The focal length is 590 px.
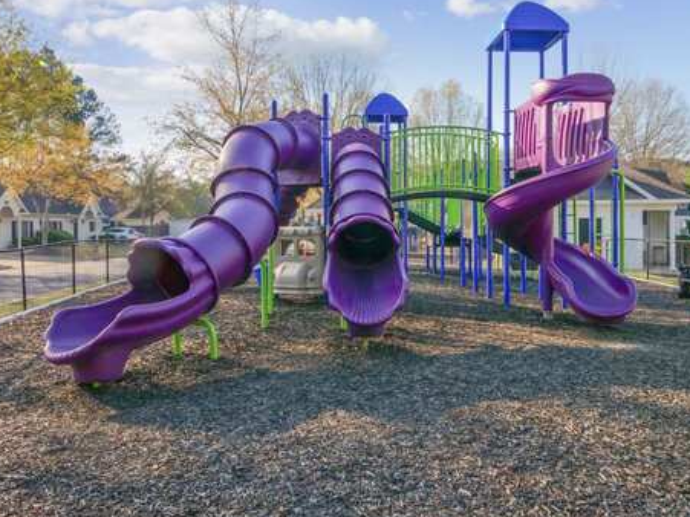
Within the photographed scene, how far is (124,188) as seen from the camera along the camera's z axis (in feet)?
173

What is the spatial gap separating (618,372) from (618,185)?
7.16 metres

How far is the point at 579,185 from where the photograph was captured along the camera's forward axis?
8368mm

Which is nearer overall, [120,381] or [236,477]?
[236,477]

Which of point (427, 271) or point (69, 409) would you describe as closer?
point (69, 409)

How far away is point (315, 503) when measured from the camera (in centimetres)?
336

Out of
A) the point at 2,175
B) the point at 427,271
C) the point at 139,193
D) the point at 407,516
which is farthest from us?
the point at 139,193

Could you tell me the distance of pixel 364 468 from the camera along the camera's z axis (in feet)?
12.5

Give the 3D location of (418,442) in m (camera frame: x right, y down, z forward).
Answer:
(0.53, 1.33, 4.24)

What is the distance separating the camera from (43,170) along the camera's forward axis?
115 ft

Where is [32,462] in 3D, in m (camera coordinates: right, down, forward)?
(-2.15, 1.41, 4.21)

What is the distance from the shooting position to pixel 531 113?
10.4 metres

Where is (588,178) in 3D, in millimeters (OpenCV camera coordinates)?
(3484, -1150, 8315)

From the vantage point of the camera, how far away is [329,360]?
716 centimetres

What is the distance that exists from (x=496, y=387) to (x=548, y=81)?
218 inches

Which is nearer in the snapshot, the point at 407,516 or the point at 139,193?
the point at 407,516

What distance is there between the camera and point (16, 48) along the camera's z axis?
885 inches

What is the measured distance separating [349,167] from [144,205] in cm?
5005

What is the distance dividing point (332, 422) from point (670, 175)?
43.0 meters

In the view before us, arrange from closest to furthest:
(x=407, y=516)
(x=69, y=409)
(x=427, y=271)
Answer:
(x=407, y=516), (x=69, y=409), (x=427, y=271)

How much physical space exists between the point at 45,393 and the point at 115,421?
1.35 metres

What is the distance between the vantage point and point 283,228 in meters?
13.1

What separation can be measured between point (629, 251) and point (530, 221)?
15516 mm
